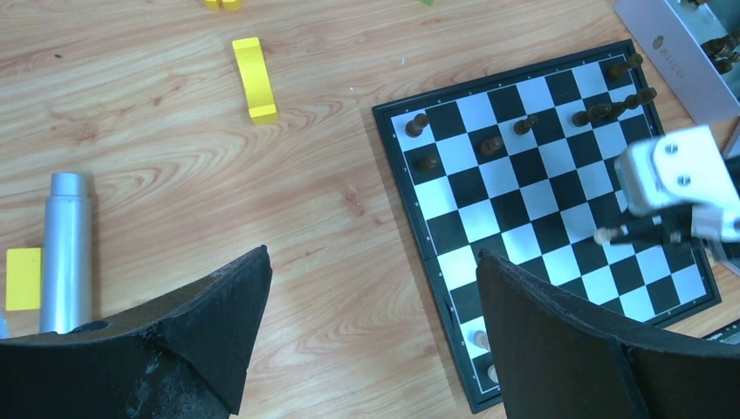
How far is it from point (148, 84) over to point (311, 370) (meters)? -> Around 0.315 m, point to point.
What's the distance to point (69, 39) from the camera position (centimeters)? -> That's 34.8 cm.
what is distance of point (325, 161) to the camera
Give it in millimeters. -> Maybe 380 mm.
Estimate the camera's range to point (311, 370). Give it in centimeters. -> The camera is 36.2 cm from point (311, 370).
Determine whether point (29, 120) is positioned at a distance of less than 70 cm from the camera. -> yes
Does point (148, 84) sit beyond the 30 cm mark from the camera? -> yes
